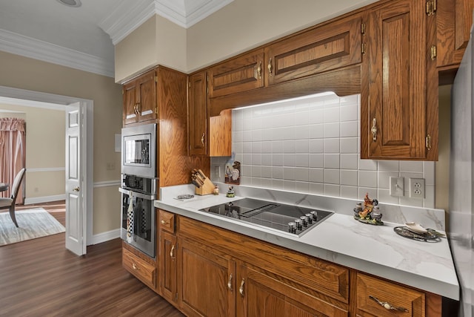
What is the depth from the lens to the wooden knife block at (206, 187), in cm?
230.7
